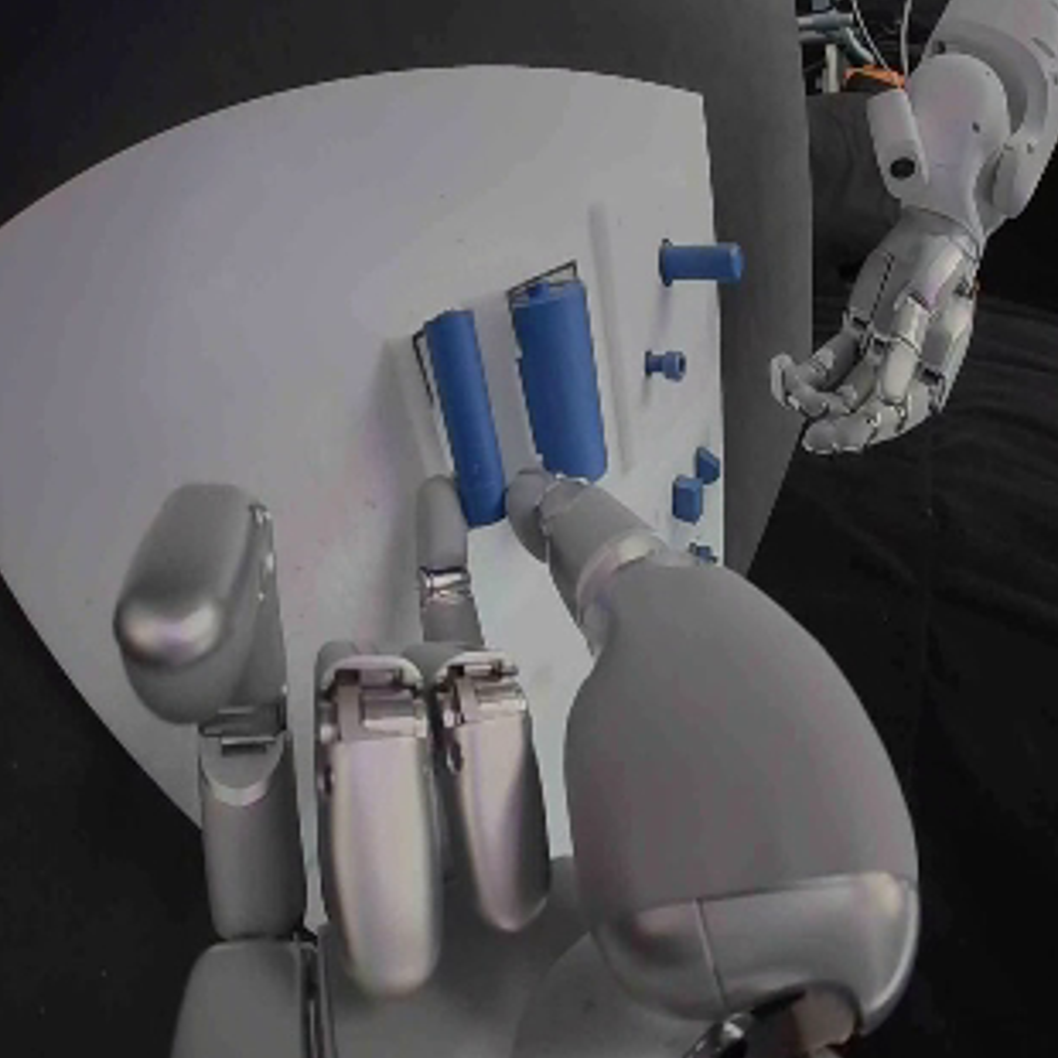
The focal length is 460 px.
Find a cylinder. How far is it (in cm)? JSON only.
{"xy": [547, 322], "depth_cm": 14.0}
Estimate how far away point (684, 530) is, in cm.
32.3
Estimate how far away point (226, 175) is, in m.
0.080
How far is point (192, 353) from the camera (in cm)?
8.7
